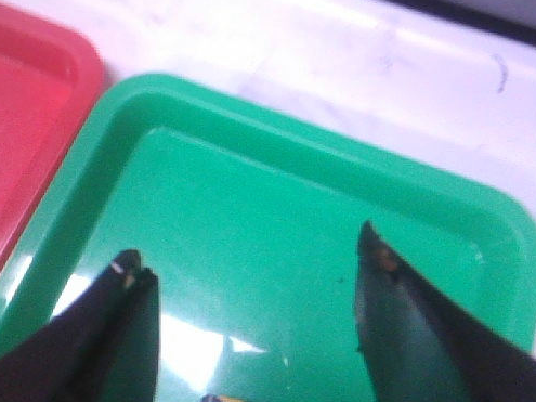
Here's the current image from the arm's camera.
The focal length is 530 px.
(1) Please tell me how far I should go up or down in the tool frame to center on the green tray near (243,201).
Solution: 0.069 m down
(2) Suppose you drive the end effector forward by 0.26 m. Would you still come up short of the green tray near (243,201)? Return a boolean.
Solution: false
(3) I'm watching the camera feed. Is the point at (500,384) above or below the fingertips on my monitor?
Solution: below
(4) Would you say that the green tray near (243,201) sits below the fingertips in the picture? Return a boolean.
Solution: false
